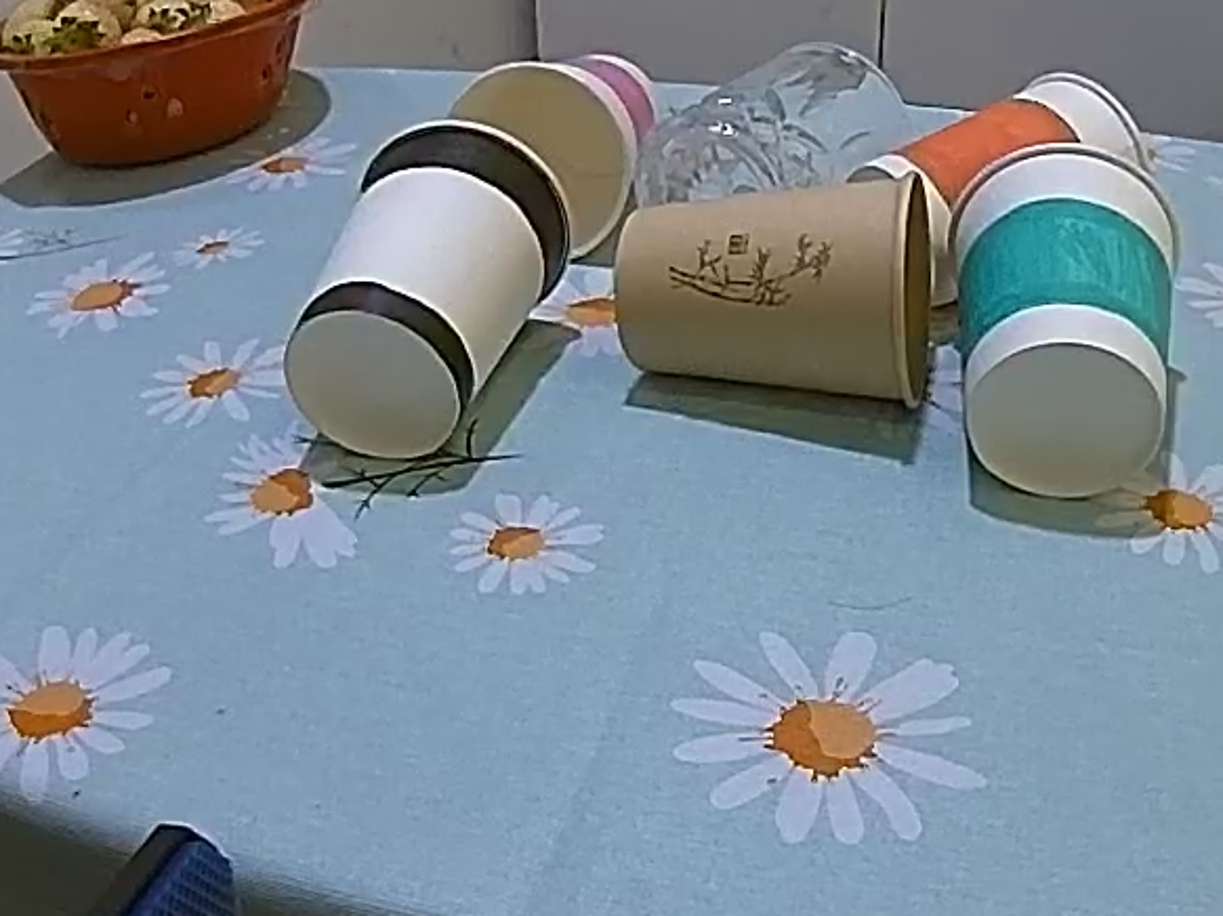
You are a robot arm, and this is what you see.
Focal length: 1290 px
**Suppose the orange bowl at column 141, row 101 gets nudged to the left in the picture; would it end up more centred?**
No.

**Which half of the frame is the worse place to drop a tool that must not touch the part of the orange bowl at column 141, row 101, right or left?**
Left.

